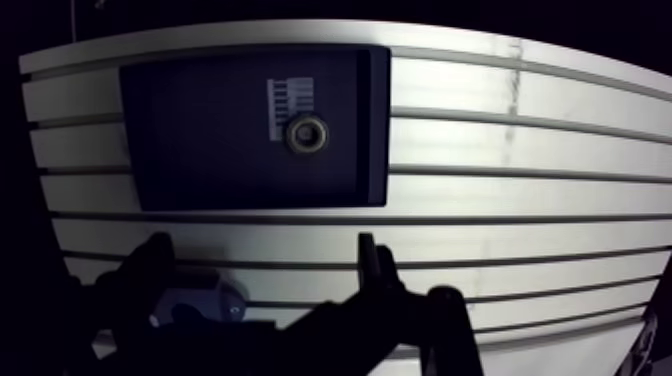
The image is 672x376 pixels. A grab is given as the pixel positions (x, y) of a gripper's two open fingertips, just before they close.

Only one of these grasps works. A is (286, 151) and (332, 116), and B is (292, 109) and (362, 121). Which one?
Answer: A

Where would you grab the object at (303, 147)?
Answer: [[274, 125], [342, 139]]

